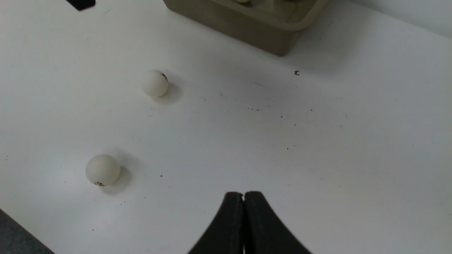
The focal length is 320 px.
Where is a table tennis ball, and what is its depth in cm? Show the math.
Location: (102, 166)
Edge pixels: (103, 154), (103, 186)
Span in pixels = 186 - 154 = 32 px
Real span: about 4.0 cm
Distance from the camera = focal length * real span / span in pixels = 320 * 4.0 / 32 = 40.0 cm
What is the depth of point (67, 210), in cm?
41.7
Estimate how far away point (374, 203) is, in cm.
41.7
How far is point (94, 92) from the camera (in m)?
0.50
